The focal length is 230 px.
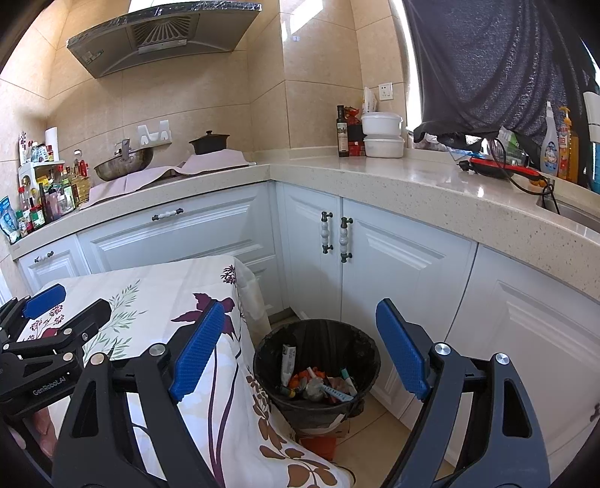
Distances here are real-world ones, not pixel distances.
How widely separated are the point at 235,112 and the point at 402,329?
56.02 inches

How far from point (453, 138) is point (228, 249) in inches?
38.27

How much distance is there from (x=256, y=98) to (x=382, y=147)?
0.754 m

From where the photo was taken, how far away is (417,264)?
0.396 metres

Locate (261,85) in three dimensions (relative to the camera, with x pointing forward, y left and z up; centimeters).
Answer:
(99.2, 20.6, 81.8)

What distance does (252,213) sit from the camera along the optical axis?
870 millimetres

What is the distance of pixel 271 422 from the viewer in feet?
1.136

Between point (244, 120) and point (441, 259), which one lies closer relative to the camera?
point (441, 259)

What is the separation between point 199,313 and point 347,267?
39.2 cm

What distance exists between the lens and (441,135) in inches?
27.11

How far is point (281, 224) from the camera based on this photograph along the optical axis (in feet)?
3.040

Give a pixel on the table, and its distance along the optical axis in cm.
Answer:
[158,285], 42.7 cm

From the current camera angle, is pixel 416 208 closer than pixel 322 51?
Yes

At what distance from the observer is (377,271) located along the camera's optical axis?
504 mm

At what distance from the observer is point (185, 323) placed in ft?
1.064

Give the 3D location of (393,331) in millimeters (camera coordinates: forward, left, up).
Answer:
(96, -43, -42)

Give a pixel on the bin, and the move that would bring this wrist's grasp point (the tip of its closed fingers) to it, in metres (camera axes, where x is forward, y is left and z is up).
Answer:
(317, 370), offset (0.413, -0.042, -0.301)

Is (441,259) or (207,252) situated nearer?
(441,259)

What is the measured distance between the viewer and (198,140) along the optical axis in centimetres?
89.9
